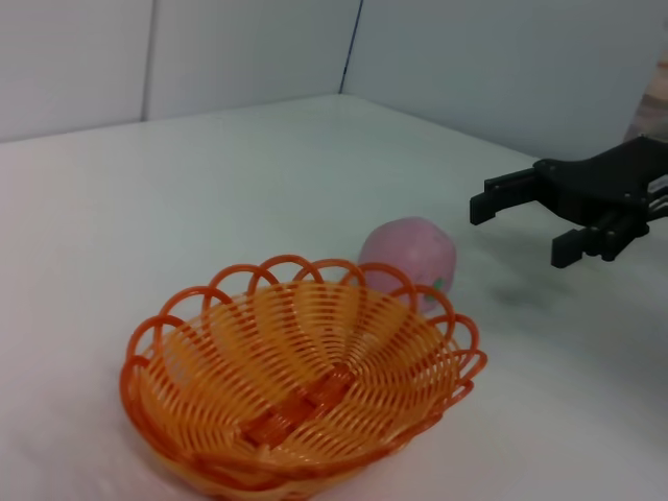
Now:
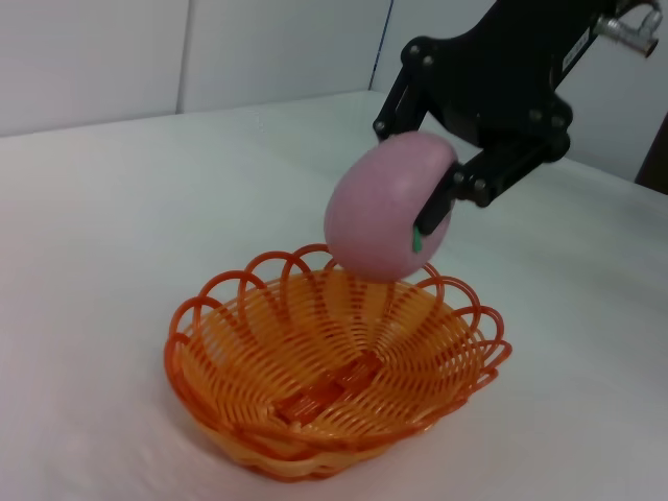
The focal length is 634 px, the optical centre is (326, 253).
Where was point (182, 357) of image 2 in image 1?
[140, 381]
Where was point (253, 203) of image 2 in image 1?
[220, 212]
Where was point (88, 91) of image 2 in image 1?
[46, 100]
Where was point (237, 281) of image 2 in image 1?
[201, 297]
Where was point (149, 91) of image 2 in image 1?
[111, 98]
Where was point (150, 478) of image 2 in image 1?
out of view
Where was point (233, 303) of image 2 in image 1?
[197, 320]
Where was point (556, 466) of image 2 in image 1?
[536, 478]
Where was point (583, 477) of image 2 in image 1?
[564, 489]
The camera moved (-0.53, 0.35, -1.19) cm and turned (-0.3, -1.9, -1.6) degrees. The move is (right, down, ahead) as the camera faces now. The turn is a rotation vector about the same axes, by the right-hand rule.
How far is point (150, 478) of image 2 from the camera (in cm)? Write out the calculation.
Match in image 1: out of view, so can't triangulate
Depth ≈ 23.6 cm
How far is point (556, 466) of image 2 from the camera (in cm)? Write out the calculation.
Match in image 1: (536, 478)
Lens distortion: small
Corrected for the turn = (536, 478) rotated by (0.3, 1.9, 1.6) degrees = (553, 483)
Parallax in y = 483 − 466 = 17 px
Pixels from centre = 483 − 253 = 230 px
Depth = (focal length × move down − pixels from centre × move ahead) / parallax = (634 × 0.35 − 230 × (-1.19)) / 17 = (221.9 − (-273.7)) / 17 = 495.6 / 17 = 29.2 cm
